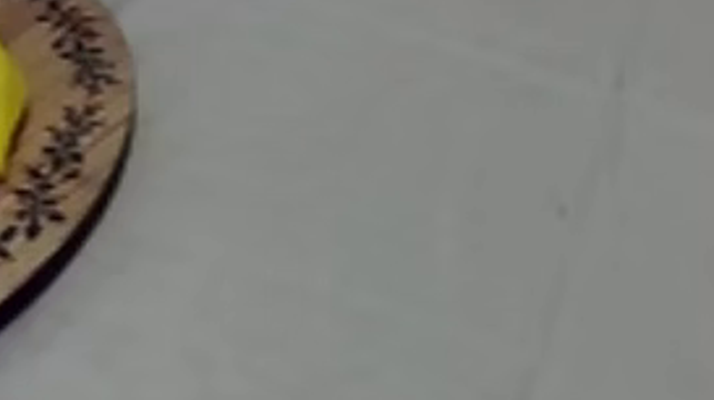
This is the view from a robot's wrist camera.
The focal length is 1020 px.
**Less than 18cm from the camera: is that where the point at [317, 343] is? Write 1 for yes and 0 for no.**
0

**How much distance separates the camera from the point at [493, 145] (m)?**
Looks like 0.419m.

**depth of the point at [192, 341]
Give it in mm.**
It's about 326mm away.

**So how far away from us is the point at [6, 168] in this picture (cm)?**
I'd estimate 35.8cm.

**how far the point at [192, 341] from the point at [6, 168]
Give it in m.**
I'd say 0.100m.

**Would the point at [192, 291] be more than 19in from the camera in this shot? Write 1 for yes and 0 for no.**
0

